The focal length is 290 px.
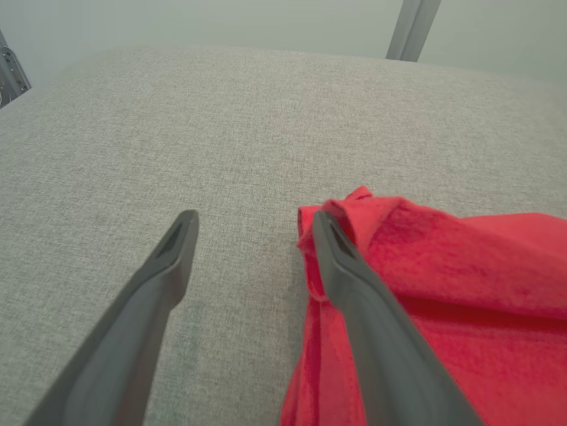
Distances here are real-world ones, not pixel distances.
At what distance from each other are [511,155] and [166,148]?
25.5 centimetres

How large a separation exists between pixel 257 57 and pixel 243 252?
0.904 ft

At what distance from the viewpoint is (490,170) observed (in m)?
0.21

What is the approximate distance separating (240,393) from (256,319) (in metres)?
0.03

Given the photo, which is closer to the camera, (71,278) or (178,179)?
(71,278)

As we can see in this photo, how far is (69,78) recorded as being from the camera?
0.29 meters

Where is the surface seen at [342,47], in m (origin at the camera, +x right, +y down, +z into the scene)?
(0.130, -0.367, 0.639)

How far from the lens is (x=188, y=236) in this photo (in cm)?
9.1

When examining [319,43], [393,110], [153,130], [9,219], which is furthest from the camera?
[319,43]

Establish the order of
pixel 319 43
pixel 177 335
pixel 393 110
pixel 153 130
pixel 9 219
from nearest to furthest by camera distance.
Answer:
pixel 177 335 < pixel 9 219 < pixel 153 130 < pixel 393 110 < pixel 319 43

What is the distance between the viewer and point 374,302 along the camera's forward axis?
73mm

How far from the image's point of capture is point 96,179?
178 mm

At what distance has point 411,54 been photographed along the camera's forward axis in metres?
0.66

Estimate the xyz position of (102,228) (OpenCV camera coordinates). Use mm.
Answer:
(-105, 9, 155)

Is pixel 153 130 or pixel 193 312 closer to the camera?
pixel 193 312

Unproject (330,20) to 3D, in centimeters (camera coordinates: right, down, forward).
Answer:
(10.0, -40.5, 60.1)

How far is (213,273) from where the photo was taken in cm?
14.6

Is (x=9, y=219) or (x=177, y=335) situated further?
(x=9, y=219)

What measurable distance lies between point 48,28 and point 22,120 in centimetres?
62.3

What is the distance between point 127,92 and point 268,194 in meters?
0.19

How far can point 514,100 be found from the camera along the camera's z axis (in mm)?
299

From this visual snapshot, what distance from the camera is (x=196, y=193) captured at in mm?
177

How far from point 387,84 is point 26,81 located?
36.87 inches
